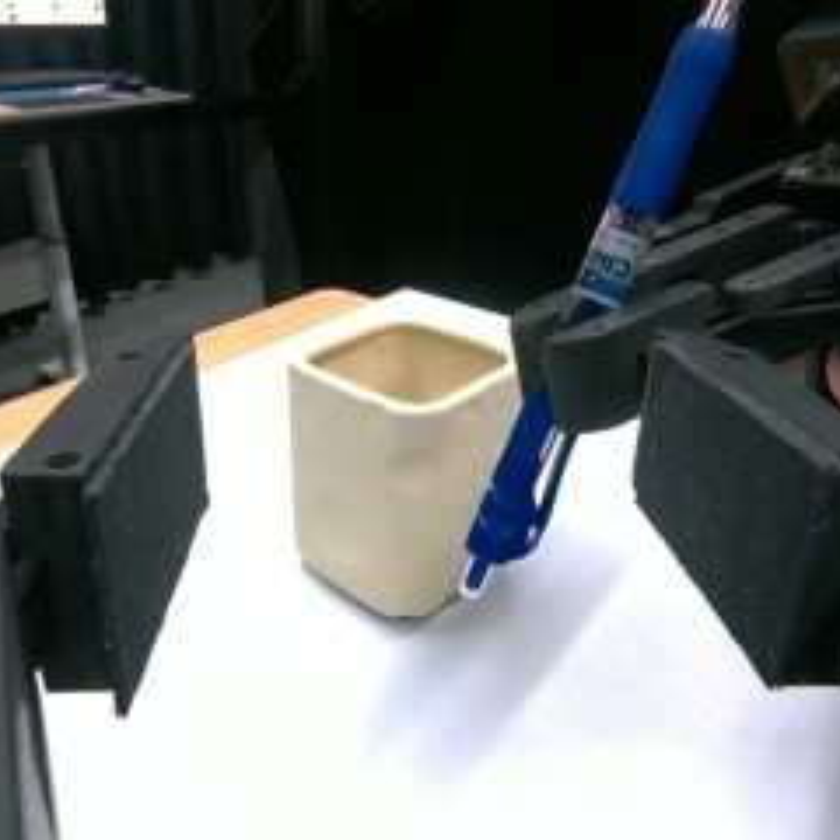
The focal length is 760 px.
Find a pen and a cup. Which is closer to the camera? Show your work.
Pen: at (652, 166), depth ≈ 16.1 cm
Cup: at (397, 463), depth ≈ 28.9 cm
Compare the depths: 16.1 < 28.9
Answer: pen
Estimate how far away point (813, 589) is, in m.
0.078
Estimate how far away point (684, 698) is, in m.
0.296
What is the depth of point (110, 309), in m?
2.381
